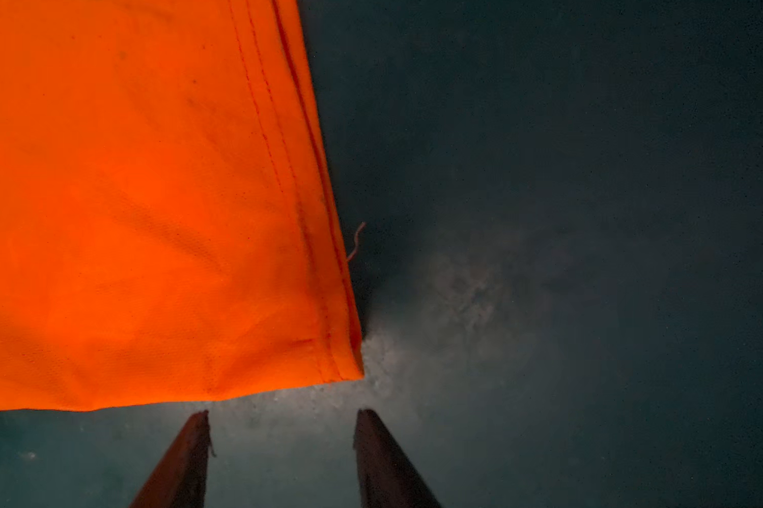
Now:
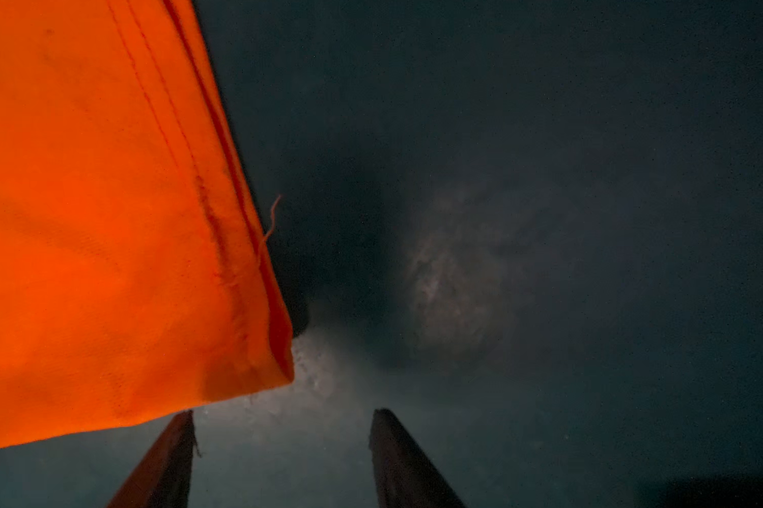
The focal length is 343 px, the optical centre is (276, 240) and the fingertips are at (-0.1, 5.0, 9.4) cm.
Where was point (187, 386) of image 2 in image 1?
[271, 372]
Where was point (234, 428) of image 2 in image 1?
[299, 416]
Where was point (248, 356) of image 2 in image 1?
[328, 351]
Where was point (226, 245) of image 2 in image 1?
[316, 258]
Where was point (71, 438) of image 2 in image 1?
[165, 406]
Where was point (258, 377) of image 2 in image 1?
[336, 369]
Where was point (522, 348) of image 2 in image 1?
[565, 372]
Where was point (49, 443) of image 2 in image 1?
[145, 408]
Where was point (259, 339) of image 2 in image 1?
[339, 338]
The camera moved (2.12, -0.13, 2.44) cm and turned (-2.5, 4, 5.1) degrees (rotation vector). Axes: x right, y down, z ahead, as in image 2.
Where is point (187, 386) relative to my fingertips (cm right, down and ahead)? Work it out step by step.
In image 1: (271, 372)
Lens distortion: small
With the camera's turn undone = (271, 372) rotated by (2.5, -4, -5.1) degrees = (258, 356)
Parallax in x = 258 - 187 = 71 px
Pixels from centre = 258 - 276 = -18 px
Depth = (focal length * move right - pixels from centre * move ahead) / parallax = (343 * 2.12 - (-18) * 2.44) / 71 = (727.16 - (-43.92)) / 71 = 771.08 / 71 = 10.9 cm
Right of the camera ≈ -2.8 cm
Down from the camera ≈ 4.4 cm
From the fingertips = (right, down, depth) - fingertips = (-2.8, 4.4, 10.9) - (-0.1, 5.0, 9.4) = (-2.7, -0.6, 1.5) cm
Would the fingertips close on that exact spot? no
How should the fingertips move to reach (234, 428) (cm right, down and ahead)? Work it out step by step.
In image 1: (299, 416)
Lens distortion: small
With the camera's turn undone = (299, 416) rotated by (2.5, -4, -5.1) degrees = (289, 395)
Parallax in x = 289 - 234 = 55 px
Pixels from centre = 289 - 276 = 13 px
Depth = (focal length * move right - pixels from centre * move ahead) / parallax = (343 * 2.12 - 13 * 2.44) / 55 = (727.16 - 31.72) / 55 = 695.44 / 55 = 12.6 cm
Right of the camera ≈ -1.5 cm
Down from the camera ≈ 6.5 cm
From the fingertips = (right, down, depth) - fingertips = (-1.5, 6.5, 12.6) - (-0.1, 5.0, 9.4) = (-1.4, 1.5, 3.2) cm
Would the fingertips close on that exact spot? no
